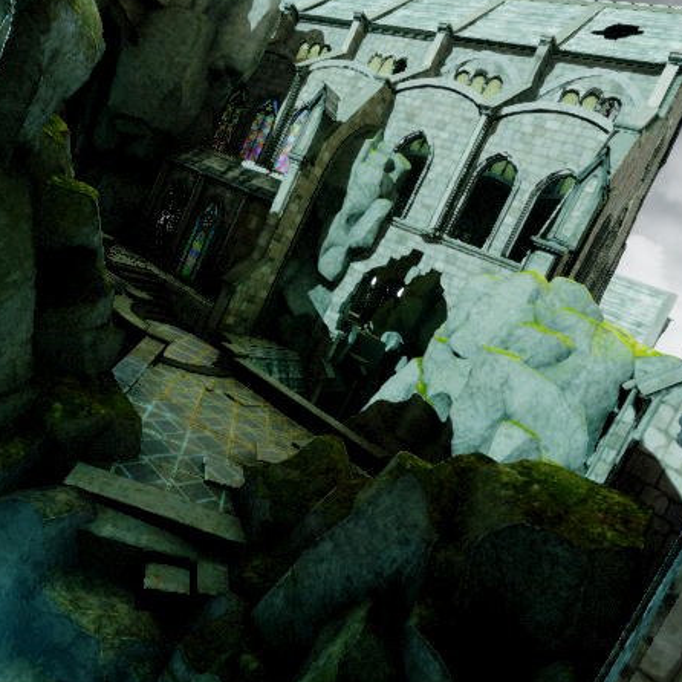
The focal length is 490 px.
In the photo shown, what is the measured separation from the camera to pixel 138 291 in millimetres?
21126

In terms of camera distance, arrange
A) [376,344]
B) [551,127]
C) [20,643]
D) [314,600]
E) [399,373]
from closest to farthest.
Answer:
1. [314,600]
2. [20,643]
3. [399,373]
4. [551,127]
5. [376,344]

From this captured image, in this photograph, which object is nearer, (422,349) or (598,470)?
(598,470)

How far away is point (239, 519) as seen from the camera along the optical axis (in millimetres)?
10596

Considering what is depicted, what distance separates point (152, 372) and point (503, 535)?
42.5 feet

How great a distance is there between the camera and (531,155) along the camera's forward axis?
72.6 ft

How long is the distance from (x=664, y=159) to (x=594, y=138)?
566 inches

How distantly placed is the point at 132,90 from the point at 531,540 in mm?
27656

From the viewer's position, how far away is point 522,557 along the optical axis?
20.6 feet

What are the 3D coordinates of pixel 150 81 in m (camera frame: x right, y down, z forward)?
(-10.09, -13.74, 24.39)

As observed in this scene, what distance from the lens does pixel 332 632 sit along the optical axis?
6516 mm

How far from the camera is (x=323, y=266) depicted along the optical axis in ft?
83.0

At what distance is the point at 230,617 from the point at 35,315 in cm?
687

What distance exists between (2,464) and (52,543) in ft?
5.06

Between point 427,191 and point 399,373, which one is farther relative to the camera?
point 427,191

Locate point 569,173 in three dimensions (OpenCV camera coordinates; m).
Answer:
(9.86, -7.33, 21.40)

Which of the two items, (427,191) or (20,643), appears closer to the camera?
(20,643)

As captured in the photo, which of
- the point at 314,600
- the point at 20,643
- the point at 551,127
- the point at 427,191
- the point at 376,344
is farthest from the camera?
the point at 376,344

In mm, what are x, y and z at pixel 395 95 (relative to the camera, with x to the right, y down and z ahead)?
(2849, -13124, 25394)

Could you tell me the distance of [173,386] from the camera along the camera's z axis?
1588 cm

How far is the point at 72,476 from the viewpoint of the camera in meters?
9.26

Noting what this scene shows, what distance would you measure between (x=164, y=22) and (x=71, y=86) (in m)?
19.0

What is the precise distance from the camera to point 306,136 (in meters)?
22.0
